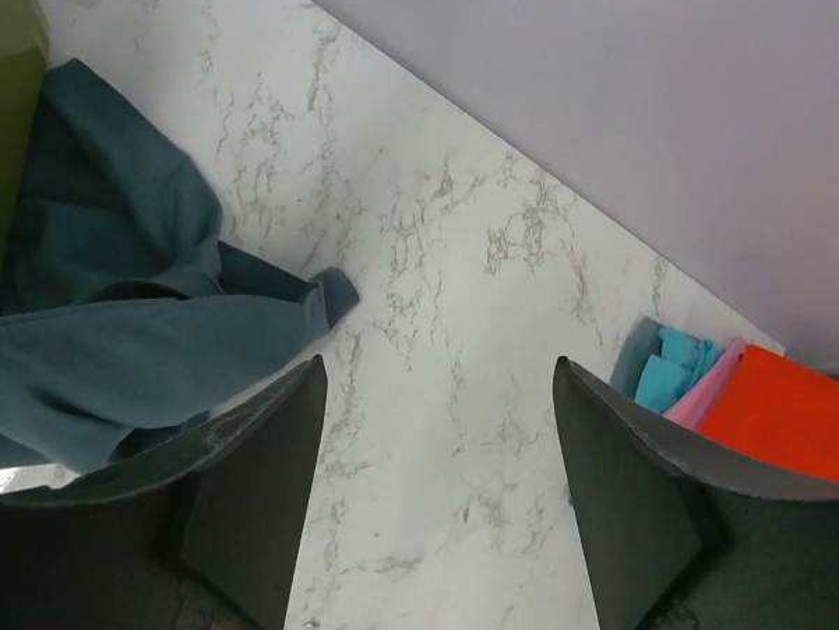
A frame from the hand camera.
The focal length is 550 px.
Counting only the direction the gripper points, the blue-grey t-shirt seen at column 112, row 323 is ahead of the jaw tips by 4in.
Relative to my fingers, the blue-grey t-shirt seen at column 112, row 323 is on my left.
